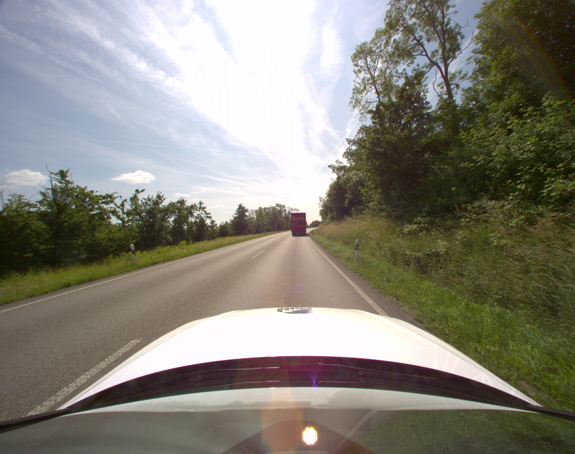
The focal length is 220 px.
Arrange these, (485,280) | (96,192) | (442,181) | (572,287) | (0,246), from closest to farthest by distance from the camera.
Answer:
(572,287), (485,280), (442,181), (0,246), (96,192)

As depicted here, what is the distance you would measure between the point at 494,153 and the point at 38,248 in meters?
25.7

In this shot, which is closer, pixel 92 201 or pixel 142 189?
pixel 92 201

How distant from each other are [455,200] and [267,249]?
35.5ft

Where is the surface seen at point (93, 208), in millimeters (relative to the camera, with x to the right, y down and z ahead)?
(-18713, -1623, 20355)

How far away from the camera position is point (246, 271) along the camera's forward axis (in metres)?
7.65

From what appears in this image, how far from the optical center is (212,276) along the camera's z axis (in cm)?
687

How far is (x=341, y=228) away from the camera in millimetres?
21736

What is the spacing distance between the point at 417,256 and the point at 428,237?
181cm

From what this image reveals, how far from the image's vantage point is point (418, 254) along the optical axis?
7136 mm

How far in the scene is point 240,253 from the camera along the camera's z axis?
42.8ft

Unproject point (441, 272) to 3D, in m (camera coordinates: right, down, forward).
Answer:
(4.25, 1.32, 6.10)

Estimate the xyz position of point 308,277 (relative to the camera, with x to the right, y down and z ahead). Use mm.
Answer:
(528, 1567, 6542)

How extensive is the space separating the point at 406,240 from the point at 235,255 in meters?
8.66

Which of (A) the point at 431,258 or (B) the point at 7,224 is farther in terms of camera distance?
(B) the point at 7,224

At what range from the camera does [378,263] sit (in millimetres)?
8388

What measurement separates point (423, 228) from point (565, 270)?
5701mm

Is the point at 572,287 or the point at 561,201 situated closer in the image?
the point at 572,287

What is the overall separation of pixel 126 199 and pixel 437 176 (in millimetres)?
34614

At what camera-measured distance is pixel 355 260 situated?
9149mm

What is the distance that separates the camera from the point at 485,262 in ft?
16.7

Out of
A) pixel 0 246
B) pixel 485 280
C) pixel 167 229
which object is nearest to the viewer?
pixel 485 280

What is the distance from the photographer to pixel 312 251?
42.9 ft
